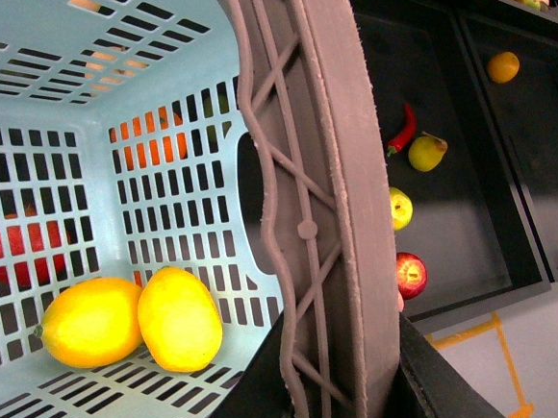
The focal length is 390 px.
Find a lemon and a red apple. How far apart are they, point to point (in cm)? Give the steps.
Lemon: at (181, 326), depth ≈ 26.9 cm
Red apple: at (412, 275), depth ≈ 64.6 cm
Difference across the image ≈ 27.2 cm
Depth difference = 64.6 − 26.9 = 37.7 cm
Distance = √(difference across the image² + depth difference²) = √(27.2² + 37.7²) = 46.5 cm
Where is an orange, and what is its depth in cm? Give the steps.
Pixel: (504, 65)
Edges: (497, 55), (510, 80)
Apparent span = √((510 − 497)² + (80 − 55)²) = 28 px
Real span ≈ 8.0 cm
Distance = focal length × real span ÷ apparent span = 390 × 8.0 ÷ 28 = 111.4 cm
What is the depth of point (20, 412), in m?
0.241
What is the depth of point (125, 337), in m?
0.275
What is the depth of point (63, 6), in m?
0.198
